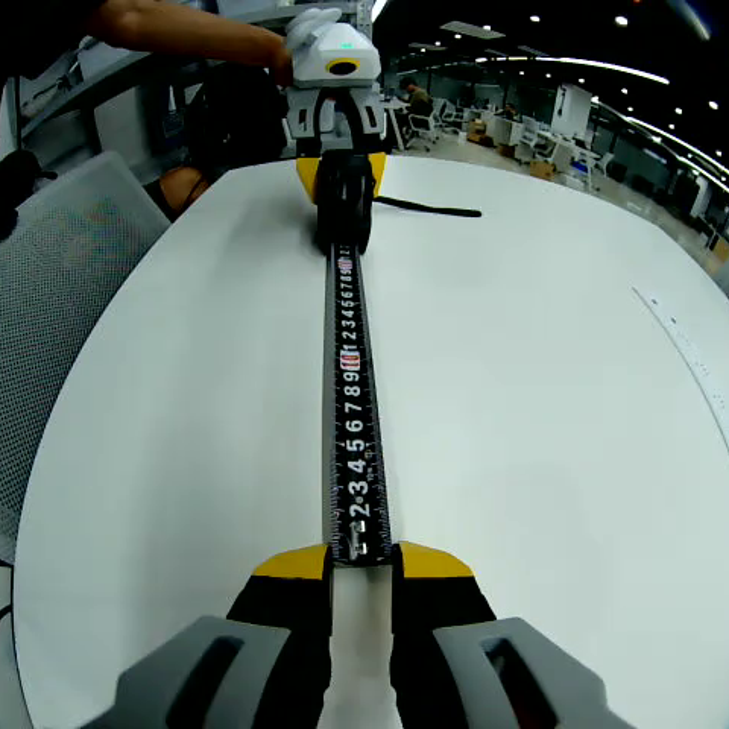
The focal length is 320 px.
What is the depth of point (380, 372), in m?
0.182
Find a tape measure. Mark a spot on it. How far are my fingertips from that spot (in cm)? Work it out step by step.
Where the fingertips would meet: at (374, 535), depth: about 12.5 cm
Tape measure: at (362, 542), depth: about 11.5 cm
Forward = object depth - fingertip depth = 11.5 - 12.5 = -1.0 cm
Right of the fingertips: about -0.5 cm
Down from the fingertips: about -0.2 cm
Straight-line distance = sqrt(forward^2 + right^2 + down^2) = sqrt((-1.0)^2 + (-0.5)^2 + (-0.2)^2) = 1.1 cm
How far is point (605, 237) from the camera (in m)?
0.367
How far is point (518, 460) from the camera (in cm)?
15.2
